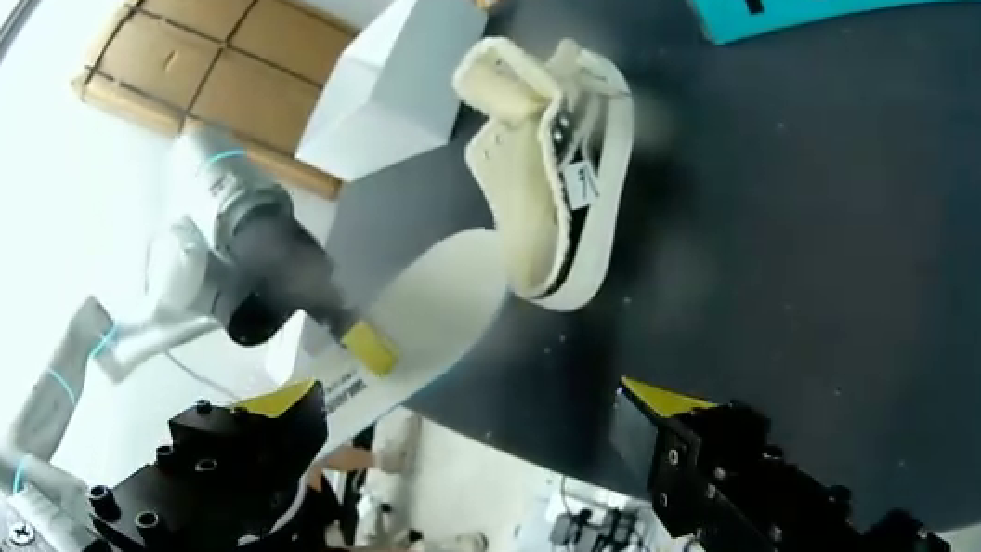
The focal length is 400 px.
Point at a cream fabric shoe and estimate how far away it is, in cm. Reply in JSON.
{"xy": [554, 171], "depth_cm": 27.2}
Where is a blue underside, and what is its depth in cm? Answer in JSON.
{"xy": [435, 296], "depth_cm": 30.3}
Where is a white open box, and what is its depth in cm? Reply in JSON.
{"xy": [387, 88], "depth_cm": 50.6}
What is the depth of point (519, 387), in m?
0.336
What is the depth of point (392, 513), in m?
1.478
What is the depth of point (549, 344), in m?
0.328
